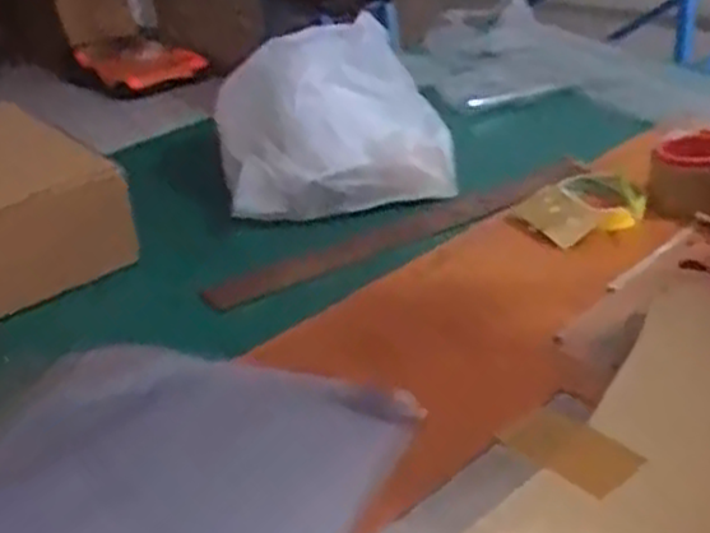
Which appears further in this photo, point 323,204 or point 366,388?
point 323,204

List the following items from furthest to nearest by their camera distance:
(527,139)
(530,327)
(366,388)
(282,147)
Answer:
1. (527,139)
2. (282,147)
3. (530,327)
4. (366,388)

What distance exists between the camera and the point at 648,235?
91.0cm

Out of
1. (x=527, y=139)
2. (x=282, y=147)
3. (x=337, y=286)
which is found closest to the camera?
(x=337, y=286)

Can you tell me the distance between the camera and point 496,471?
62.4cm

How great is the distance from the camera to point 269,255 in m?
0.974

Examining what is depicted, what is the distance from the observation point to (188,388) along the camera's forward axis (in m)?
0.775

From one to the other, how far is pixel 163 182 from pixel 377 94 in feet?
0.890

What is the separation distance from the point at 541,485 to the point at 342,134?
0.508 meters

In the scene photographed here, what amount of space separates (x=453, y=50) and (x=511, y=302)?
2.571 feet

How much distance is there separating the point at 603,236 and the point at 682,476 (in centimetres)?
34.3

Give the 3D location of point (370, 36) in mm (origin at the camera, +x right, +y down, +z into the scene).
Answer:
(17, -262, 1078)

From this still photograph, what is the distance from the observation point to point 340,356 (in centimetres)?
76.7

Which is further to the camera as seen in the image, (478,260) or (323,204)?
(323,204)

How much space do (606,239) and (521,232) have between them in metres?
0.083

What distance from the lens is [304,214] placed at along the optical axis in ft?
3.295

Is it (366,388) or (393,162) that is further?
(393,162)

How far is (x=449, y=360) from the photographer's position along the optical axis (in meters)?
0.780

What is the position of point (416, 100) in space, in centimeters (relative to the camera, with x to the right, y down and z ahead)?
(7.0, -19.1, 108.6)

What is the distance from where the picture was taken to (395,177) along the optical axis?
0.989 metres

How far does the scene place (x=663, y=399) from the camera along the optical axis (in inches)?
25.08

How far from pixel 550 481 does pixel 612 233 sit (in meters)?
0.359

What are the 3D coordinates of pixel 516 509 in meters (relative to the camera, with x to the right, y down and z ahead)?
(0.102, 0.153, 0.595)
